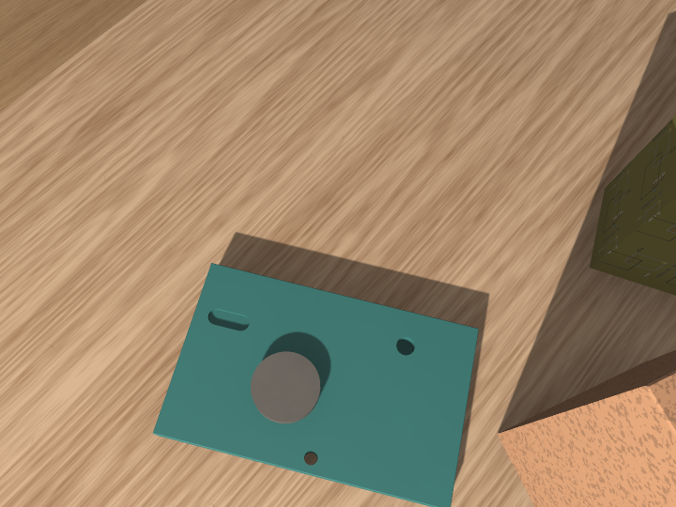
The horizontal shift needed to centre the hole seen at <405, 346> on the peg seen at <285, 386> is 8.5 cm.
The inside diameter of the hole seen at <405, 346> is 1.3 cm.
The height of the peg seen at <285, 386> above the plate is 0.9 cm.
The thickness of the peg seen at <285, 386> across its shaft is 4.5 cm.
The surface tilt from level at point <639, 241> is 90 degrees.
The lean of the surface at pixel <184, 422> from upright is 90 degrees.
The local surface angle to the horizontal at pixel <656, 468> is 90 degrees.
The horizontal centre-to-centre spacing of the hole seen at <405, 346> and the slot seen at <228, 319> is 12.1 cm.
